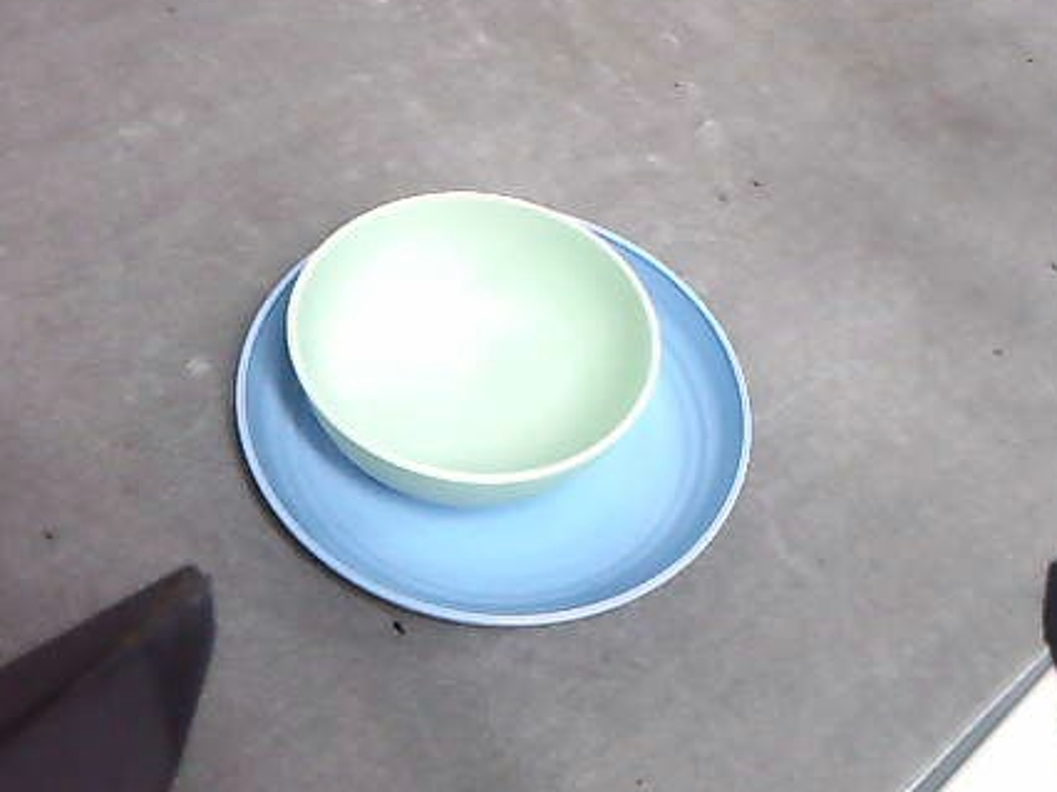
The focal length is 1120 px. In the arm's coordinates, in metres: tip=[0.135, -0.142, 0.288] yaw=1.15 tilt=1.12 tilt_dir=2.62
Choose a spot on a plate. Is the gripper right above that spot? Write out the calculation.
Plate: pixel (666, 472)
Spot straight below the gripper: below the picture
Gap right in the picture ~ 0.063 m
Gap up in the picture ~ 0.205 m
Picture right, in the arm's axes = (cos(yaw), sin(yaw)) = (cos(1.15), sin(1.15)) = (0.408, 0.913)
Picture up, in the arm's axes = (-sin(yaw), cos(yaw)) = (-0.913, 0.408)
Move = gap right * picture right + gap up * picture up = 0.063 * (0.408, 0.913) + 0.205 * (-0.913, 0.408) = (-0.161, 0.141) m
New position = tip + move = (0.135, -0.142) + (-0.161, 0.141) = (-0.026, -0.001) m
Length of the move = sqrt((-0.161)**2 + 0.141**2) = 0.214 m
Lined up (within 0.02 m)? 0.214 >= 0.02, so no
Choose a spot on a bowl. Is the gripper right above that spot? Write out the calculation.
Bowl: pixel (472, 333)
Spot straight below the gripper: below the picture
Gap right in the picture ~ -0.022 m
Gap up in the picture ~ 0.265 m
Picture right, in the arm's axes = (cos(yaw), sin(yaw)) = (cos(1.15), sin(1.15)) = (0.408, 0.913)
Picture up, in the arm's axes = (-sin(yaw), cos(yaw)) = (-0.913, 0.408)
Move = gap right * picture right + gap up * picture up = -0.022 * (0.408, 0.913) + 0.265 * (-0.913, 0.408) = (-0.251, 0.088) m
New position = tip + move = (0.135, -0.142) + (-0.251, 0.088) = (-0.116, -0.054) m
Length of the move = sqrt((-0.251)**2 + 0.088**2) = 0.266 m
Lined up (within 0.02 m)? 0.266 >= 0.02, so no
